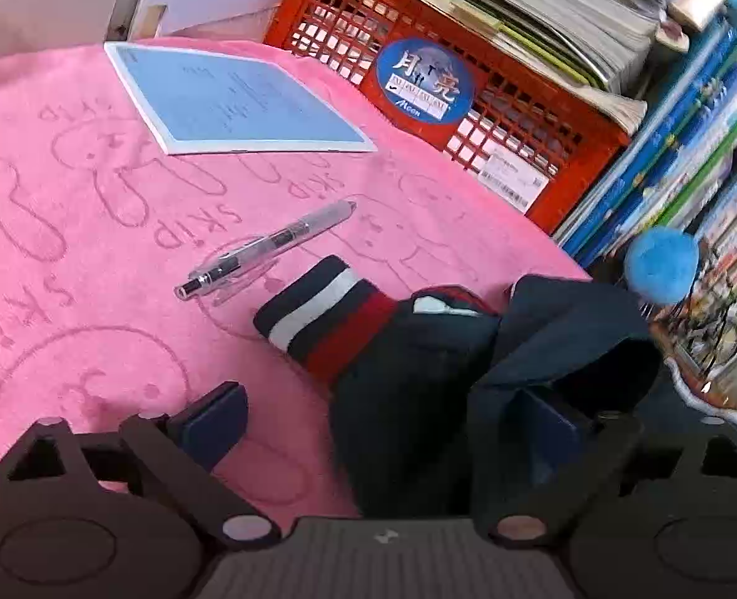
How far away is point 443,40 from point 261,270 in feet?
0.99

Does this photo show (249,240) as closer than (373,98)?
Yes

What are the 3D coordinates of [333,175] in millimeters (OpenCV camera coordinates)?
(-24, -81, 299)

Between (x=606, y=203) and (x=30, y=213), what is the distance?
43.2 cm

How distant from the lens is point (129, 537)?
0.178 feet

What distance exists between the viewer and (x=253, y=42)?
410mm

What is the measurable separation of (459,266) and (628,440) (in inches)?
8.66

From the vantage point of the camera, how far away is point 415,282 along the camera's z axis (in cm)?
25.7

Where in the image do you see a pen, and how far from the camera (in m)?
(269, 247), 0.213 m

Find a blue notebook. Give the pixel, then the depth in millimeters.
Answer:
(238, 100), 311 millimeters

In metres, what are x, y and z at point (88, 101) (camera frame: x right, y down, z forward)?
(-0.171, -0.117, 0.228)

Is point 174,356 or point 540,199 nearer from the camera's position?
point 174,356

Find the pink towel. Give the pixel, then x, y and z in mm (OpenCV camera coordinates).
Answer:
(44, 247), at (-129, -19, 152)

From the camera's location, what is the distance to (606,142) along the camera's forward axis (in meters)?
0.34

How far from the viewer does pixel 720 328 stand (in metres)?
0.40

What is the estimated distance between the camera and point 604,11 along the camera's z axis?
0.26m

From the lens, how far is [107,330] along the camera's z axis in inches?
5.75

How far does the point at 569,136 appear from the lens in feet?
1.18

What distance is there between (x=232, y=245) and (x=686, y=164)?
1.272 feet

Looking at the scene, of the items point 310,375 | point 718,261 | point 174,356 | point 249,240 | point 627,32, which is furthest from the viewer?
point 718,261

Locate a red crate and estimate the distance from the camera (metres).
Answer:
(450,79), 0.387 metres
